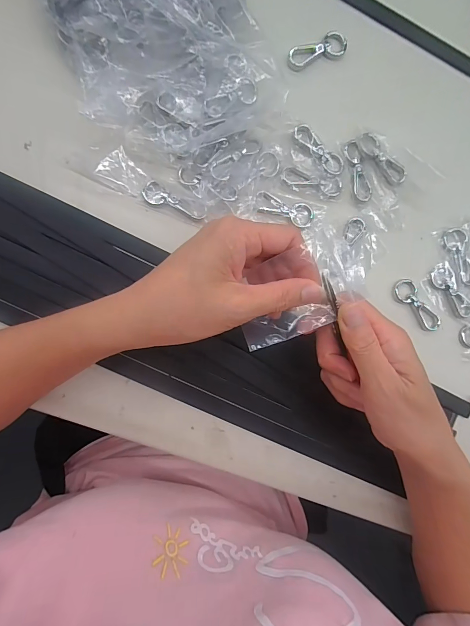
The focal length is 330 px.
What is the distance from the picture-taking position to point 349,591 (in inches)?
9.38

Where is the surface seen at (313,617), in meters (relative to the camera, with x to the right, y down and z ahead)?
(0.049, 0.190, 0.208)

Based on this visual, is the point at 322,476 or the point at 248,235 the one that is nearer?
the point at 248,235

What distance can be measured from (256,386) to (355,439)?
99 millimetres

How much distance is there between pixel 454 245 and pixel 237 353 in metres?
0.234

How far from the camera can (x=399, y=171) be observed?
0.315 metres

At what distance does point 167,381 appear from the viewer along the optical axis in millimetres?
290

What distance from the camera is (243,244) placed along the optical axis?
0.197 meters

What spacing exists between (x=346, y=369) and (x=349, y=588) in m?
0.160

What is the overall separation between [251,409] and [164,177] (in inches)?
8.61

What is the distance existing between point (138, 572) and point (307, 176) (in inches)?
12.53

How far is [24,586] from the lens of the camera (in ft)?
0.557

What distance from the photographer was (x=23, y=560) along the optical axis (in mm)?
184

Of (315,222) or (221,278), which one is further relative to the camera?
(315,222)

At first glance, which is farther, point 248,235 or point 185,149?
point 185,149

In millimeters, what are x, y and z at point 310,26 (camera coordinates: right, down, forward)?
(67, -257, 299)

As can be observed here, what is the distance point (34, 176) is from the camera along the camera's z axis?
0.277 m

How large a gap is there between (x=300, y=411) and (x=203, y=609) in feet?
0.518

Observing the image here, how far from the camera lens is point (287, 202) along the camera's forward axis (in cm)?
29.8

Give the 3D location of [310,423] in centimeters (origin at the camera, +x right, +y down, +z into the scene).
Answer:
(6.9, 10.0, 30.2)

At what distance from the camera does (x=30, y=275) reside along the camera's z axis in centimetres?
27.2
